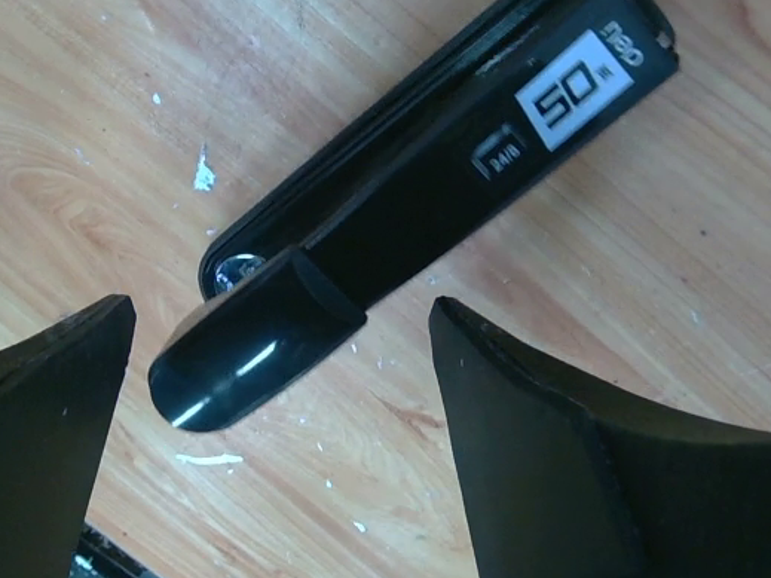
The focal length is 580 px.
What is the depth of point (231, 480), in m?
0.260
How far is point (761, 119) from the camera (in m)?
0.137
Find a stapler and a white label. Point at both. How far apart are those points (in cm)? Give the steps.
Stapler: at (574, 45), depth ≈ 10.9 cm
White label: at (578, 85), depth ≈ 11.1 cm
Difference in the image plane ≈ 0.7 cm
Depth difference = 11.1 - 10.9 = 0.2 cm
Total distance = √(difference in the image plane² + depth difference²) = √(0.7² + 0.2²) = 0.7 cm
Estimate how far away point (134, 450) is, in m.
0.272
